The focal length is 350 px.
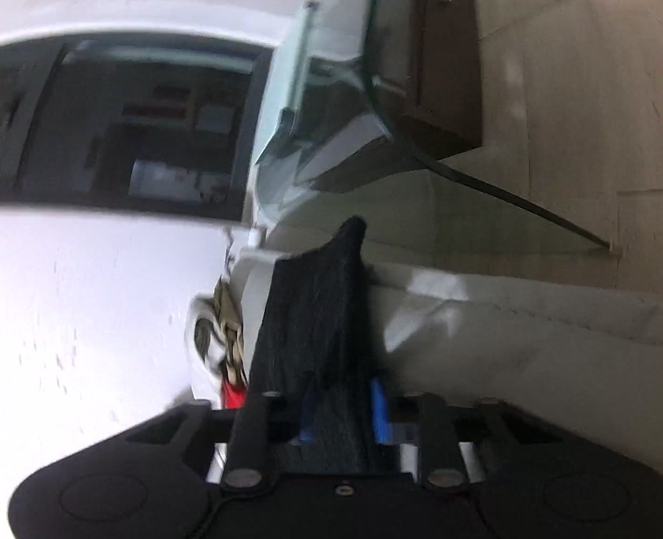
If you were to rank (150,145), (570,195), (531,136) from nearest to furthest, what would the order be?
(570,195), (531,136), (150,145)

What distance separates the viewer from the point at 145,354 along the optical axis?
0.590 m

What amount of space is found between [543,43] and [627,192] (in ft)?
1.149

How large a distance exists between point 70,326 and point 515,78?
3.284ft

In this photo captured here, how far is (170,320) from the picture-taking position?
0.609 meters

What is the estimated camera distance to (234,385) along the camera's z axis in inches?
14.39

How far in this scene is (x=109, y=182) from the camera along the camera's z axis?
65.8 centimetres

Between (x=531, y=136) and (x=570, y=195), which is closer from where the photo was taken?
(x=570, y=195)

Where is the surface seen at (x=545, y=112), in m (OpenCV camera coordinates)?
(0.375, -0.292, 0.493)

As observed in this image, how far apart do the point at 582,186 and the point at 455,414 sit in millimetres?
528

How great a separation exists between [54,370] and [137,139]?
21.33 inches

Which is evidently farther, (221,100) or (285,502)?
(221,100)

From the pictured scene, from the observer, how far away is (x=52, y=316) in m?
0.520

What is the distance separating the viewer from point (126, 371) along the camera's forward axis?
0.575 meters

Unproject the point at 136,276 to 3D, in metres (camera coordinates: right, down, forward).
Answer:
(-0.370, 0.007, 0.586)

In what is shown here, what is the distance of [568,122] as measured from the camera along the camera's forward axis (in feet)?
1.465

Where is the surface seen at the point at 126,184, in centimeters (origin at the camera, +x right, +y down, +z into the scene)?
(-46.3, -20.1, 67.3)

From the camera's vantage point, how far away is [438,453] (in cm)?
6.2

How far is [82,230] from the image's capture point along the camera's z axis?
1.789 ft

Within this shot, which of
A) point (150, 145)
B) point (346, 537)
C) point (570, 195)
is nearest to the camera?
point (346, 537)

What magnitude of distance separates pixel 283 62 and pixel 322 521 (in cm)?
67.7

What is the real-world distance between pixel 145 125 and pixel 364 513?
2.911 ft

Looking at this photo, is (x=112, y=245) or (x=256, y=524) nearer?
(x=256, y=524)
